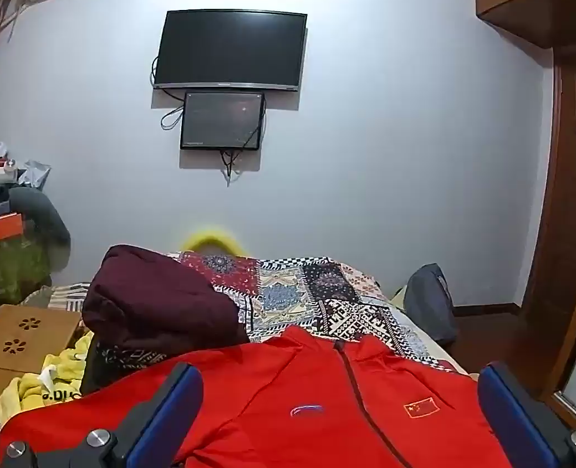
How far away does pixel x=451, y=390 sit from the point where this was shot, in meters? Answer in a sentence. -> It's 0.50 metres away.
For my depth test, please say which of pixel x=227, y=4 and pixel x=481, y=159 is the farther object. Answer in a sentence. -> Pixel x=481, y=159 is the more distant one.
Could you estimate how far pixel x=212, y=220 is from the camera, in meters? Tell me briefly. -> 1.63 metres from the camera.
